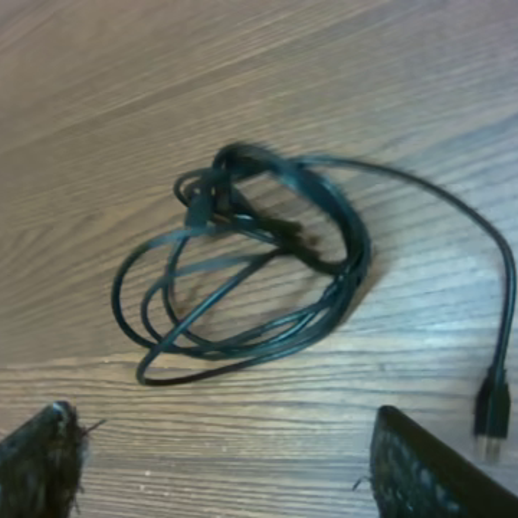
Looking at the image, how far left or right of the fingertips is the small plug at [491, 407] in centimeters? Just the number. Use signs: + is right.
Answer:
13.5
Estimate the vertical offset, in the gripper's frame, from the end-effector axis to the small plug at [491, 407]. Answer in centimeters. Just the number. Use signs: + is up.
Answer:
-10.3
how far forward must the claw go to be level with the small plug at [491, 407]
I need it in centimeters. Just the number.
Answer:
11.9
